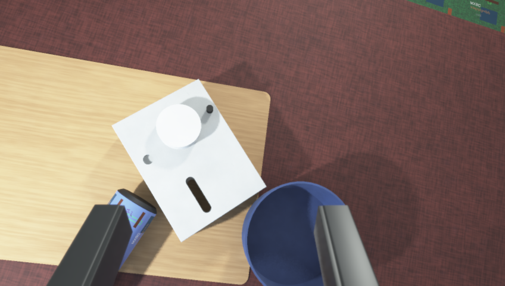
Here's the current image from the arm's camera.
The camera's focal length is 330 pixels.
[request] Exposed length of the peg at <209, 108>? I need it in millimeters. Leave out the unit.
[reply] 9
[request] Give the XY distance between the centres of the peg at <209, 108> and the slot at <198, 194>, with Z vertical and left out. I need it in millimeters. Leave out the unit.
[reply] 102
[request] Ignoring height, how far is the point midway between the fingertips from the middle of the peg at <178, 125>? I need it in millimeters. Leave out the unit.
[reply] 102
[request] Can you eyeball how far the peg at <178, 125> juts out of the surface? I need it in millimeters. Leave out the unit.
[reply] 15
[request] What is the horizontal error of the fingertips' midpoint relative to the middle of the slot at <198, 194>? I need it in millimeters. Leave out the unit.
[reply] 21
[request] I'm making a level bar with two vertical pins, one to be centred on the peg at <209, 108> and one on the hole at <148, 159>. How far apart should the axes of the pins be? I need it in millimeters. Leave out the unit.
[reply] 93
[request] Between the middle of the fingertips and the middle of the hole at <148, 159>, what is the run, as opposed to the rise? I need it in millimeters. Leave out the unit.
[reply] 92
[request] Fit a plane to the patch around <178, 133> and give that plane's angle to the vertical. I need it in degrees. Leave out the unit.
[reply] 90
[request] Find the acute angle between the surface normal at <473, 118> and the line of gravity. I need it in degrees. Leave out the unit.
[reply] 0
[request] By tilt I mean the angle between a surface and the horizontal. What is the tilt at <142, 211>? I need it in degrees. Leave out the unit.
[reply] 32
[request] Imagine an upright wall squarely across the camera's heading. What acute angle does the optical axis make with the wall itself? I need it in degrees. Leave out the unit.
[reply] 13
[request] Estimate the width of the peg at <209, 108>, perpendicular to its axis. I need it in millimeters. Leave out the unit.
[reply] 8
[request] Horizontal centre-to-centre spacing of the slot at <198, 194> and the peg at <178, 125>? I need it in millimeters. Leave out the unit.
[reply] 82
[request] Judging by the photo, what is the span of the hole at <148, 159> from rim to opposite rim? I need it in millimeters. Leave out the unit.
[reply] 12
